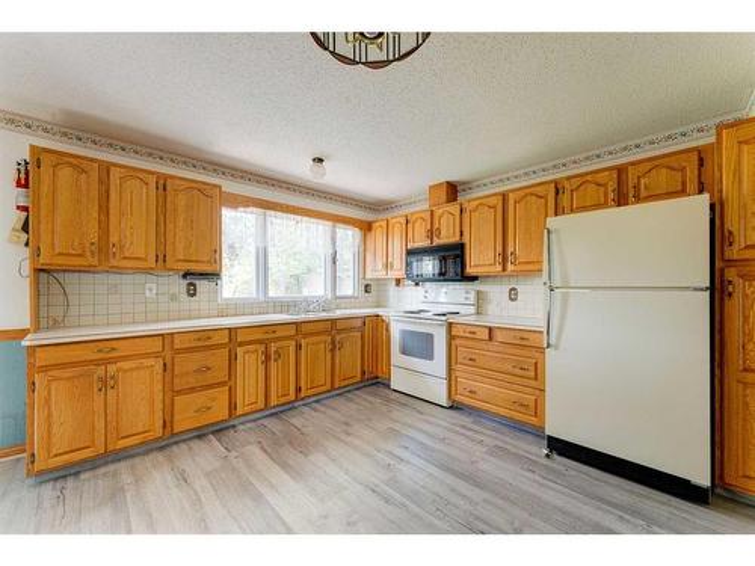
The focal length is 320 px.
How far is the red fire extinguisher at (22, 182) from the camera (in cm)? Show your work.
Opposite edges: (22, 159), (21, 212)
True size ≈ 37.2 cm
Size in the image = √((22 - 21)² + (212 - 159)²) = 53 px
Distance from the camera = focal length · true size / size in the image = 320 · 37.2 / 53 = 224.6 cm
